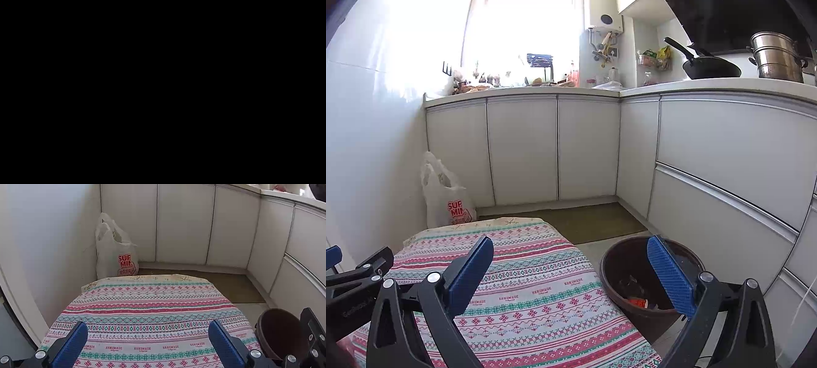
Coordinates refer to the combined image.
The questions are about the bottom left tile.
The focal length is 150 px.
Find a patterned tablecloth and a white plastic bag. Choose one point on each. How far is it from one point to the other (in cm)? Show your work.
Patterned tablecloth: pixel (146, 314), depth ≈ 44.3 cm
White plastic bag: pixel (114, 251), depth ≈ 90.3 cm
Difference across the image ≈ 34.7 cm
Depth difference = 90.3 - 44.3 = 46.0 cm
Straight-line distance = √(difference across the image² + depth difference²) = √(34.7² + 46.0²) = 57.6 cm
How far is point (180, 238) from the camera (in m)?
1.036
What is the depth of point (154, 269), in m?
1.192
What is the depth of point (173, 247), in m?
1.080
